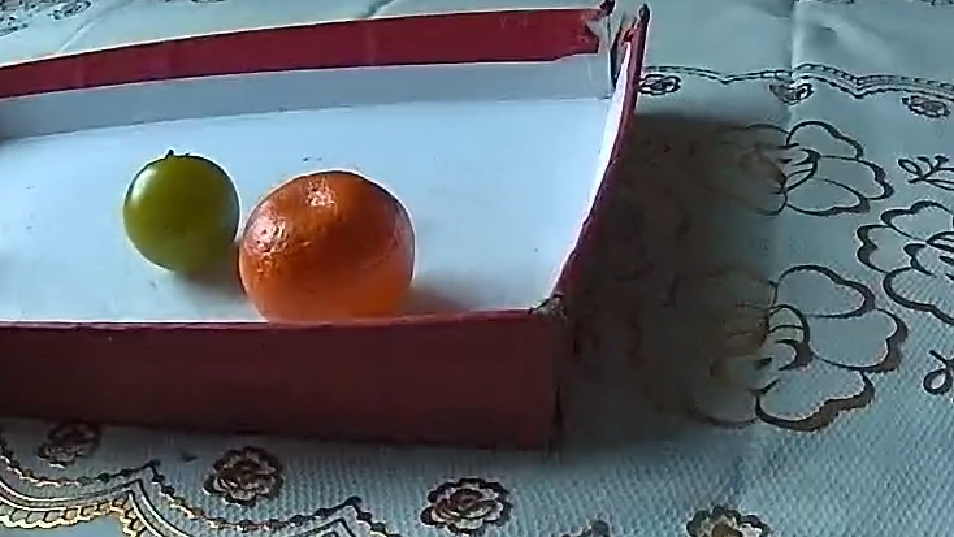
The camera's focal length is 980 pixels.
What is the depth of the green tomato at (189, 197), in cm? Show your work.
Actual size ~ 3.4 cm
Edges: (158, 267), (207, 159)
Size in pixels = sqrt((207 - 158)**2 + (267 - 159)**2) = 119 px
Distance = focal length * actual size / size in pixels = 980 * 3.4 / 119 = 28.0 cm
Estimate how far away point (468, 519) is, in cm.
19.1
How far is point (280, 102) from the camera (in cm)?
36.6
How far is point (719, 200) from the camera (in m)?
0.29
